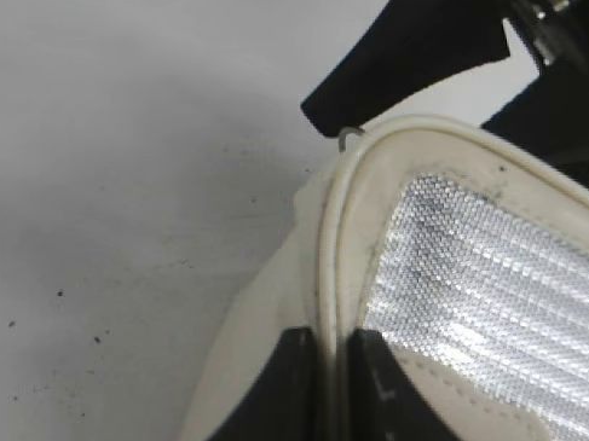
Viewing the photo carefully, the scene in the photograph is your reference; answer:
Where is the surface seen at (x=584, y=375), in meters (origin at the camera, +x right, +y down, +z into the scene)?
(0.075, 0.040, 0.154)

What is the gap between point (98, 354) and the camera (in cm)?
25.5

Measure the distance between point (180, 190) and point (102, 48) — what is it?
0.081 m

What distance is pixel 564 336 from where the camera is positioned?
15.4 cm

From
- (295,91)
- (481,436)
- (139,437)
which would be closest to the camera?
(481,436)

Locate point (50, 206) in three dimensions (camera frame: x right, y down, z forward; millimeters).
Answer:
(-107, -6, 268)

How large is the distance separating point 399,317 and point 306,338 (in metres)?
0.039

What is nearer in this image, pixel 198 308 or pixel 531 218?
pixel 531 218

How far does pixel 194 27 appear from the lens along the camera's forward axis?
309mm

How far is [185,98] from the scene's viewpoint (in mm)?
297

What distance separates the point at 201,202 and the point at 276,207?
3.6cm

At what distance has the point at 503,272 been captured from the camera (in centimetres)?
15.2

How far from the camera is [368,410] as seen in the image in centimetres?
8.8

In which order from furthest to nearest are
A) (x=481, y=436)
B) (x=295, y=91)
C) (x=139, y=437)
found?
(x=295, y=91) > (x=139, y=437) > (x=481, y=436)

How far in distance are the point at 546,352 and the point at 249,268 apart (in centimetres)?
15.4

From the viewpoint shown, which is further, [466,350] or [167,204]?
[167,204]

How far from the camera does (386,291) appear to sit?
0.142m

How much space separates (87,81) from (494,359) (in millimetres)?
227

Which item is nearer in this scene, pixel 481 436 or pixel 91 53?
pixel 481 436

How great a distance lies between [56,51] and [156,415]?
17.5 centimetres

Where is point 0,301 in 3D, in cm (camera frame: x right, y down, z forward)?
(-12.1, 3.3, 25.3)

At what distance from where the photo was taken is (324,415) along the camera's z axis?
0.104 m

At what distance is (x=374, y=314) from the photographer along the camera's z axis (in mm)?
140
